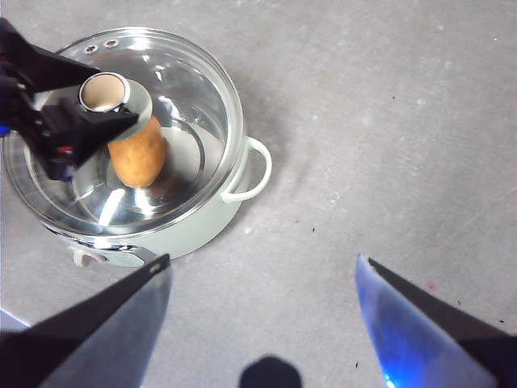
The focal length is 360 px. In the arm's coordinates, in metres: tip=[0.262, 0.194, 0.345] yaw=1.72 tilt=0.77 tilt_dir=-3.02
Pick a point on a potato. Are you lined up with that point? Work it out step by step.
Potato: pixel (138, 154)
Where the gripper would land if it went straight down: (252, 321)
Offset right in the image ~ -0.129 m
Offset up in the image ~ 0.161 m
Image right, in the arm's axes = (cos(yaw), sin(yaw)) = (cos(1.72), sin(1.72)) = (-0.149, 0.989)
Image up, in the arm's axes = (-sin(yaw), cos(yaw)) = (-0.989, -0.149)
Move = offset right * image right + offset up * image up = -0.129 * (-0.149, 0.989) + 0.161 * (-0.989, -0.149) = (-0.140, -0.152) m
Goal = tip + move = (0.262, 0.194) + (-0.140, -0.152) = (0.122, 0.042) m
Length of the move = sqrt((-0.140)**2 + (-0.152)**2) = 0.207 m
Lined up (within 0.02 m)? 0.207 >= 0.02, so no
